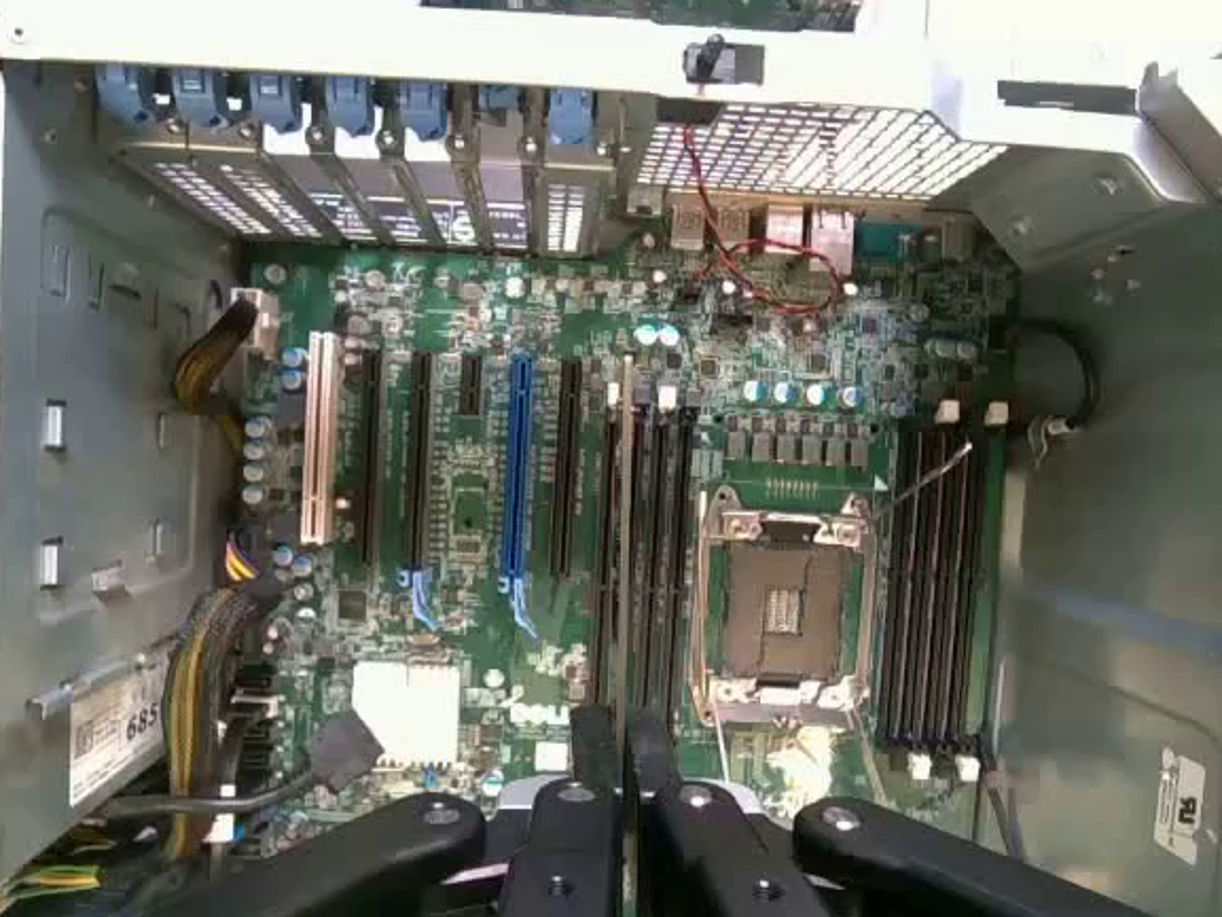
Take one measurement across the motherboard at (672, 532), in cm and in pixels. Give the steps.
True size ≈ 31.3 cm
Edges: (233, 545), (996, 524)
Size in pixels = √((996 − 233)² + (545 − 524)²) = 763 px
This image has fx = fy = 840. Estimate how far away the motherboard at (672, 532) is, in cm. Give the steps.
Distance = focal length × true size / size in pixels = 840 × 31.3 / 763 = 34.5 cm
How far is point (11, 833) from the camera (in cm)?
22.2
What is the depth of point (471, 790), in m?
0.351
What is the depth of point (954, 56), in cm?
20.4
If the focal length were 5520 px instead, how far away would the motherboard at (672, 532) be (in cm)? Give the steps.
Distance = focal length × true size / size in pixels = 5520 × 31.3 / 763 = 226.4 cm
